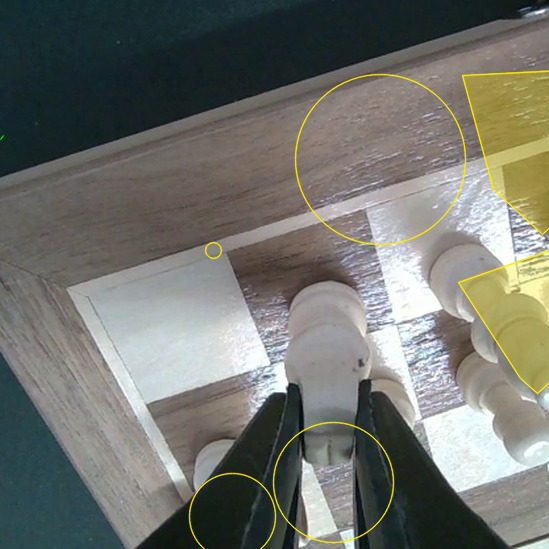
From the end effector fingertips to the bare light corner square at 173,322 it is 1.6 inches.
